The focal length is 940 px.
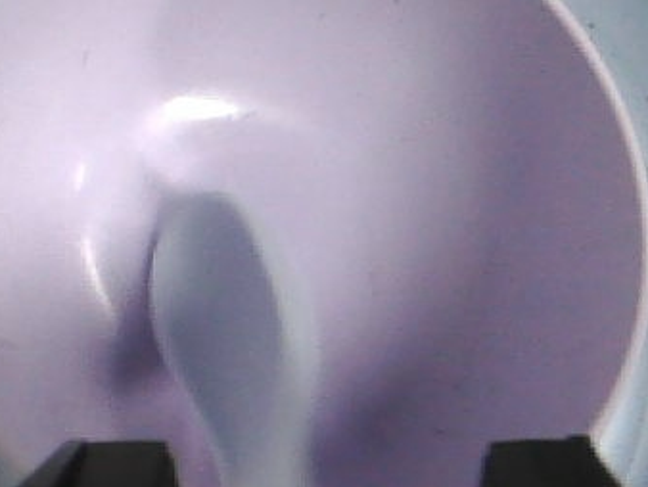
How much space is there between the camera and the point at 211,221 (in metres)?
0.21

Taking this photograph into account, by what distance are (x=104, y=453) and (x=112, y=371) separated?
0.305ft

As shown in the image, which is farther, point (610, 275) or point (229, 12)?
point (229, 12)

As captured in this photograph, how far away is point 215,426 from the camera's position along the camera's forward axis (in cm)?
16.8

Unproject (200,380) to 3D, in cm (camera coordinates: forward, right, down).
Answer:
(17.6, -2.3, 2.6)

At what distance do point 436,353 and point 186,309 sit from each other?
5.5 cm

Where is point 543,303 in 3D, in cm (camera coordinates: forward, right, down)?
(19.4, 4.5, 1.2)

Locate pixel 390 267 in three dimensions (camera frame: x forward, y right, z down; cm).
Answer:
(22.2, 1.5, 0.6)

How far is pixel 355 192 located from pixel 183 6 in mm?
59

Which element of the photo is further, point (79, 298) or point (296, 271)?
point (296, 271)

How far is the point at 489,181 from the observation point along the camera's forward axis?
0.21 metres

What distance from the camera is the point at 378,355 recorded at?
0.21 meters

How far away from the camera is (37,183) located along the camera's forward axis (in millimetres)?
198

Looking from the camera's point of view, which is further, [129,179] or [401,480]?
[129,179]

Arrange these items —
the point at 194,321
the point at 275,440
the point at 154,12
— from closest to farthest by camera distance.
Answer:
the point at 275,440
the point at 194,321
the point at 154,12

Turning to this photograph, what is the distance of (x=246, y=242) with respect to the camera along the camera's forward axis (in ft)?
0.67

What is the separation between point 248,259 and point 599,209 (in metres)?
0.07

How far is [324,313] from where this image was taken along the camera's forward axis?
222mm

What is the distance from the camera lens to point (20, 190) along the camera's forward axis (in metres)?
0.19

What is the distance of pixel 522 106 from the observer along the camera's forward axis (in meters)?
0.20

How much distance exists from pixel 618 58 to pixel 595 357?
0.10m

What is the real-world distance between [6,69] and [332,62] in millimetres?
75

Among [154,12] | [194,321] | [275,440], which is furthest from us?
[154,12]
